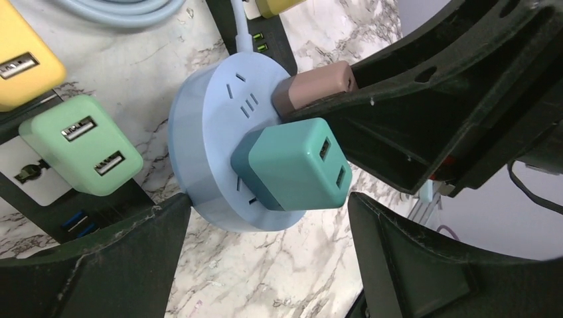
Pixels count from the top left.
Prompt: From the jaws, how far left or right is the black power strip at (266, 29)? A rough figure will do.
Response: 7 millimeters left

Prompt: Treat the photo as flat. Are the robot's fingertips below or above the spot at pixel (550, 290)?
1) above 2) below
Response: 1

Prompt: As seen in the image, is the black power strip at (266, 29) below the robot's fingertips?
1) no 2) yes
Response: 1

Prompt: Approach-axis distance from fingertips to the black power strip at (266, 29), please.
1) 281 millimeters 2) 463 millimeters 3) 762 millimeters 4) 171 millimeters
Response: 4

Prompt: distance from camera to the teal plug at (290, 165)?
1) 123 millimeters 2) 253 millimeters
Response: 1

